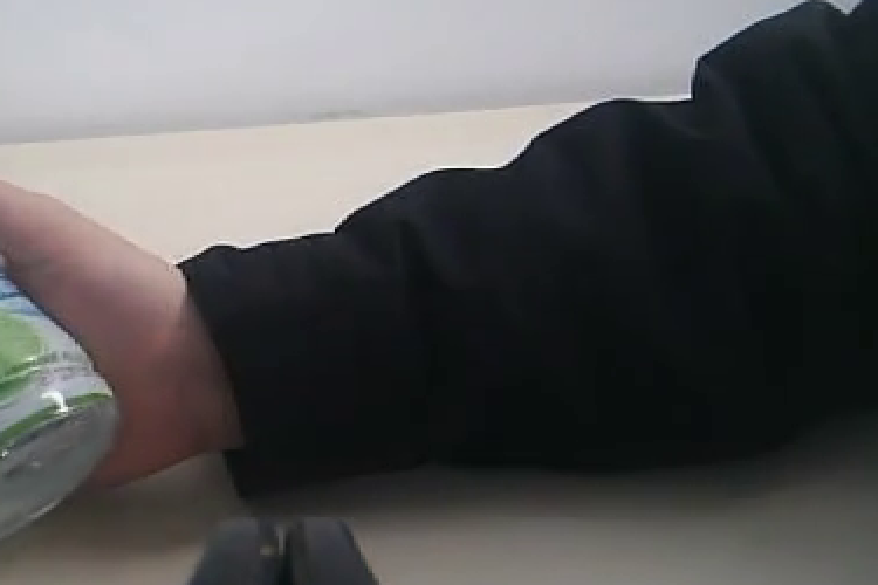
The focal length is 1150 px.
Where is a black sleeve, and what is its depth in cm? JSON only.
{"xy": [696, 277], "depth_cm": 34.2}
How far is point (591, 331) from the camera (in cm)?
34.4
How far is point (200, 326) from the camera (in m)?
0.341
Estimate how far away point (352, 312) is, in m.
0.342
